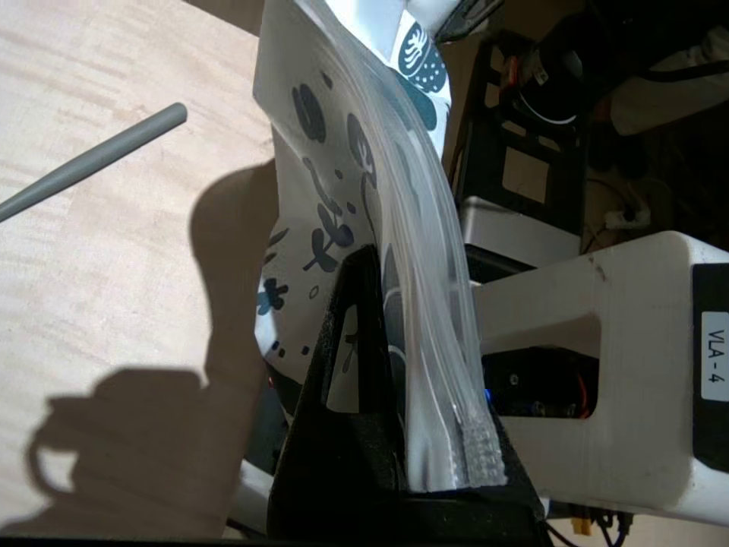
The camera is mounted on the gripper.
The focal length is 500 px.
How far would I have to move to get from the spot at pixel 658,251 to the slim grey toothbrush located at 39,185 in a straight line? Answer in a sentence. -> The Euclidean distance from the spot at pixel 658,251 to the slim grey toothbrush located at 39,185 measures 32cm.
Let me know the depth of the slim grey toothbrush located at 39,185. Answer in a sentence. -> The slim grey toothbrush located at 39,185 has a depth from the camera of 24cm.
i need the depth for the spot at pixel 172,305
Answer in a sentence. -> The photo places the spot at pixel 172,305 at a depth of 26cm.
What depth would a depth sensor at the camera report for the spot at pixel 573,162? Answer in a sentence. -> The distance from the camera to the spot at pixel 573,162 is 56cm.
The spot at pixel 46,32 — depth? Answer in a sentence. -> In this image, the depth of the spot at pixel 46,32 is roughly 27cm.
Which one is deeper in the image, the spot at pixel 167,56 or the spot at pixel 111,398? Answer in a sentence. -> In terms of distance to the camera, between the spot at pixel 111,398 and the spot at pixel 167,56 the larger belongs to the spot at pixel 167,56.
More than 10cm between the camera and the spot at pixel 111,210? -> Yes.
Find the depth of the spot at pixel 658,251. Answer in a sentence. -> The distance between the lens and the spot at pixel 658,251 is 26cm.
